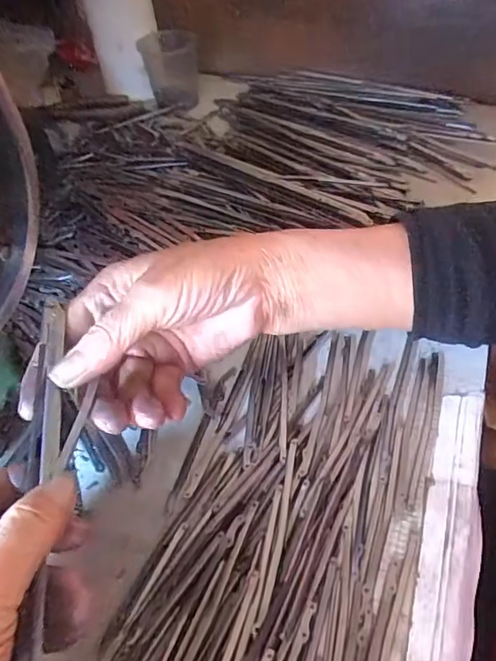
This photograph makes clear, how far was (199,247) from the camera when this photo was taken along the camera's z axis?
0.263 metres

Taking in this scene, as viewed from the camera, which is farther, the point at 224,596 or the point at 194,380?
the point at 194,380

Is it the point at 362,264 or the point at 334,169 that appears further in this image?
the point at 334,169

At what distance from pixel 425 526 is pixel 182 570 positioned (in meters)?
0.114

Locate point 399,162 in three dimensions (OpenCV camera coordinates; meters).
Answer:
(0.131, -0.147, 0.446)

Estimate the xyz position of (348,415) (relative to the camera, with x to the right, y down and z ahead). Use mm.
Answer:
(55, 46, 290)

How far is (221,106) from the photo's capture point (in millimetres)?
535

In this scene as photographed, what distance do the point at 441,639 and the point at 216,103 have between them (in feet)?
1.635

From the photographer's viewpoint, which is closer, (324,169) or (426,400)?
(426,400)

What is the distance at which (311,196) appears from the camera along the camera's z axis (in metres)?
0.391

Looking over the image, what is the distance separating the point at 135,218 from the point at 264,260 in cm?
17.2

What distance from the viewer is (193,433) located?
0.294 metres

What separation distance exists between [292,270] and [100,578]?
0.173 meters

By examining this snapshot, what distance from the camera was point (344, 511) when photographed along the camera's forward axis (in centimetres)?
25.5

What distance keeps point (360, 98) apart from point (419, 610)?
452 mm

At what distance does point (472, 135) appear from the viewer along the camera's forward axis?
45.8 cm

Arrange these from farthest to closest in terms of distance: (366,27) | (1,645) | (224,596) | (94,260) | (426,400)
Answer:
(366,27) > (94,260) > (426,400) > (224,596) > (1,645)

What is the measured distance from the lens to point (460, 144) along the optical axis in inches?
17.97

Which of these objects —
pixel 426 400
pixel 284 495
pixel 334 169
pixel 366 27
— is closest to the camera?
pixel 284 495

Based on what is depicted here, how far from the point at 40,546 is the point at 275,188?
0.298m

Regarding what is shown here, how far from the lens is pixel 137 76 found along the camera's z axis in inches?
20.98

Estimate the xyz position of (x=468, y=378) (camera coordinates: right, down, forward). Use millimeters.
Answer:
(128, 28, 303)

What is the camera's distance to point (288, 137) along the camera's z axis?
0.481 m
